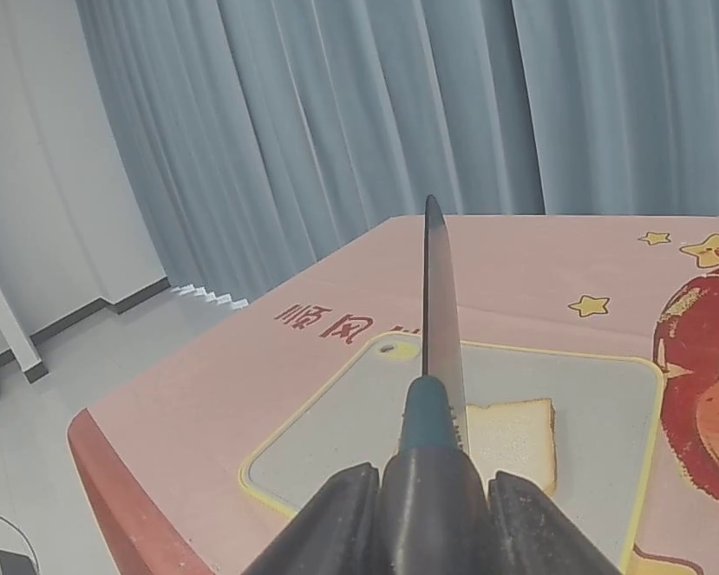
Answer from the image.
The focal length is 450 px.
Of point x=189, y=558 and point x=120, y=316, the shallower in depth is point x=189, y=558.
The 3D distance between point x=88, y=320 and point x=408, y=190 comes to 305.3 centimeters.
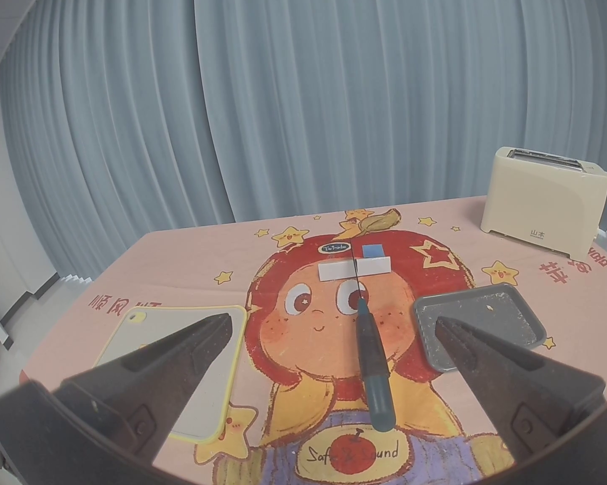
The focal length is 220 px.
Of point x=421, y=203 and point x=240, y=82, the shallower in depth is point x=421, y=203.
The 3D distance between point x=386, y=339 and point x=421, y=203 comes to 39.3 centimeters.
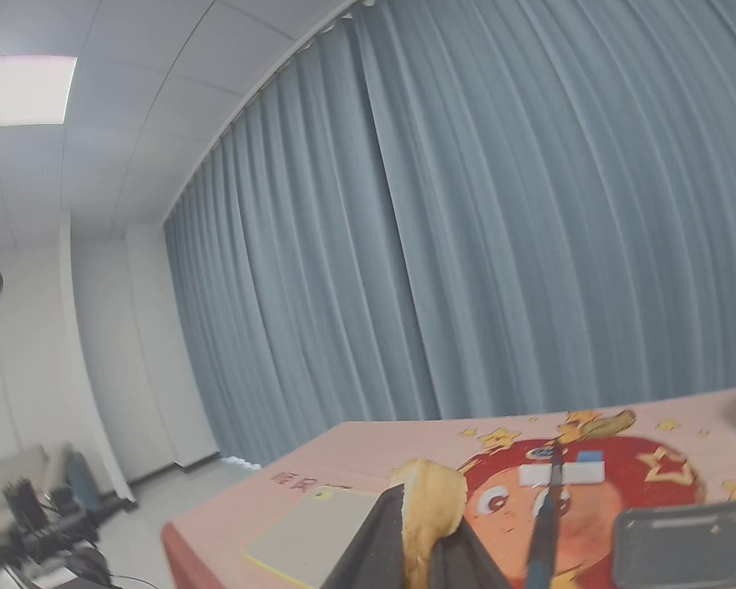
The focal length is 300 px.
Of point x=277, y=564 and point x=481, y=307, the shallower in depth is point x=277, y=564.
The 3D distance between point x=385, y=226 and point x=277, y=564 comes to 121.1 centimeters.
